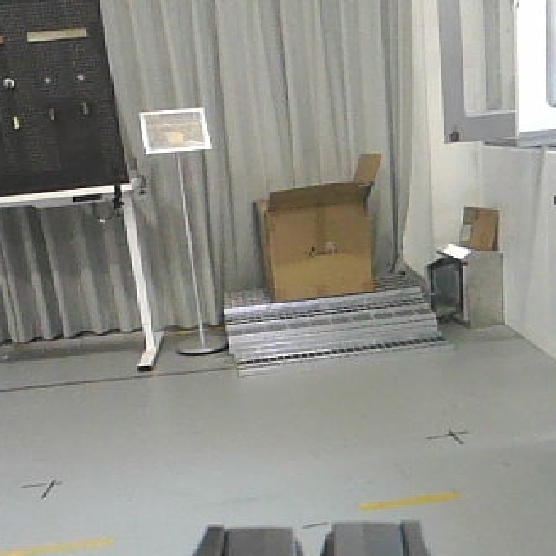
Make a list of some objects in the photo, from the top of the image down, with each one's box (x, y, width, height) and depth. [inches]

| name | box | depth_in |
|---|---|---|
| sign stand | [141, 108, 86, 248] | 149.8 |
| cardboard box | [256, 154, 125, 148] | 155.3 |
| cardboard box | [459, 207, 39, 44] | 158.5 |
| metal panel stack | [224, 275, 224, 98] | 149.8 |

